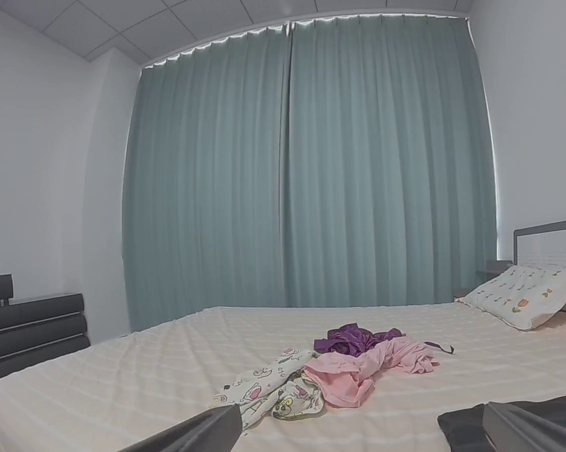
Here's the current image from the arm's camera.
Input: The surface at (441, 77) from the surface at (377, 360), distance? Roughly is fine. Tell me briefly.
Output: Roughly 227 centimeters in a straight line.
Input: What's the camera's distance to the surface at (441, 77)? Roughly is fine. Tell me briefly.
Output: Around 182 centimeters.
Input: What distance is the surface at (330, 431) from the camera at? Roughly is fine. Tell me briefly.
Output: 36 centimeters, roughly.
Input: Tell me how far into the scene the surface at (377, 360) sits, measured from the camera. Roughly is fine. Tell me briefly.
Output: Roughly 55 centimeters.
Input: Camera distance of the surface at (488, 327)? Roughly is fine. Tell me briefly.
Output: The depth is 76 centimeters.
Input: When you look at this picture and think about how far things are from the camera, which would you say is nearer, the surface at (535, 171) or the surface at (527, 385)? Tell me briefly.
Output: The surface at (527, 385), by the look of it.
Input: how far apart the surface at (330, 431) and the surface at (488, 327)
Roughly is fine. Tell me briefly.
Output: They're about 82 centimeters apart.
